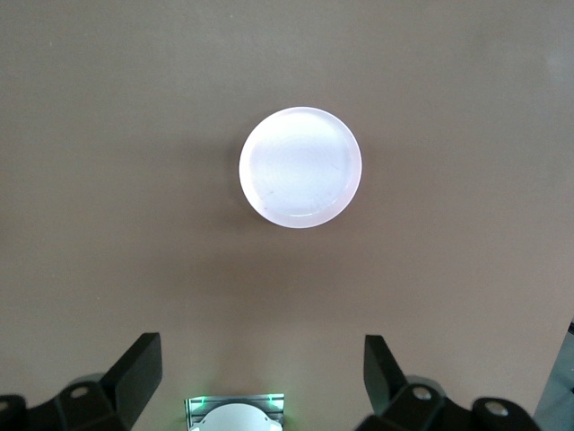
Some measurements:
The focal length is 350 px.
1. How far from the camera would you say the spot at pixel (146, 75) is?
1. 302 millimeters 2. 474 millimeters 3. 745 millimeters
2. 474 millimeters
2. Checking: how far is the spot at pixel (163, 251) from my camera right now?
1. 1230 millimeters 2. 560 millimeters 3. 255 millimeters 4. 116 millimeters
2. 560 millimeters
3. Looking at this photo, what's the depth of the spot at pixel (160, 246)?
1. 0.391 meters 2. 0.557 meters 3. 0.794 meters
2. 0.557 meters
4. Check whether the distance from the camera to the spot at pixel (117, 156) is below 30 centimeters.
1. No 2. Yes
1. No
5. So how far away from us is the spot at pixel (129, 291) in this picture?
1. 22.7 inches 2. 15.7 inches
1. 22.7 inches
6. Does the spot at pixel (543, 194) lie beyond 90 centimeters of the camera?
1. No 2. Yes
1. No
